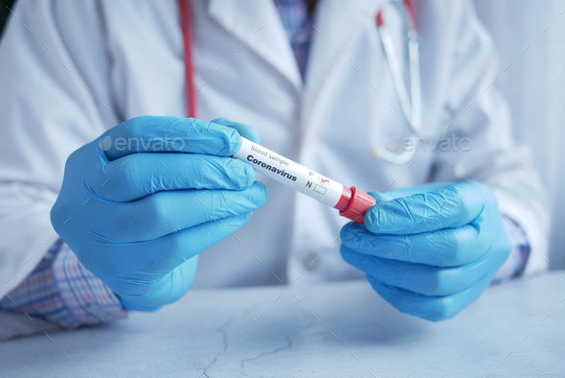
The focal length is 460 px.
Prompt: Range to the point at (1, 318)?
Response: Maybe 30.0cm.

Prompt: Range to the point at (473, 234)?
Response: Maybe 28.4cm.

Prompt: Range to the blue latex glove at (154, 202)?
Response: Maybe 24.5cm.

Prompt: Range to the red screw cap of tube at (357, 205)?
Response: Maybe 26.9cm.

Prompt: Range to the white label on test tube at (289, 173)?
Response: Maybe 26.2cm.

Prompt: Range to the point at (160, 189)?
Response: Maybe 25.1cm.

